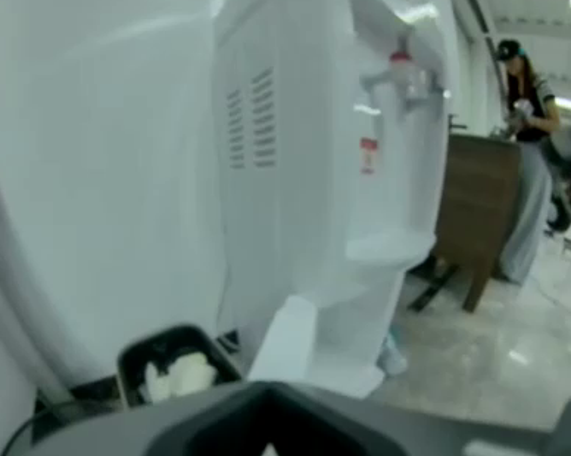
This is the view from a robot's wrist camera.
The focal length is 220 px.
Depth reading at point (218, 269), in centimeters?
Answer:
50.6 cm.
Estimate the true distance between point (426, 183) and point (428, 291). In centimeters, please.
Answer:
90.6 cm.
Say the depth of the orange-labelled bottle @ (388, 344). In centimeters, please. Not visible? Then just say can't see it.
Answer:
can't see it
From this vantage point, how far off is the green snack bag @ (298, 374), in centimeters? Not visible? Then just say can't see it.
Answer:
can't see it
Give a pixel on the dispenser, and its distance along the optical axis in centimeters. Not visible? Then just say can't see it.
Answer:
(309, 161), 22.0 cm
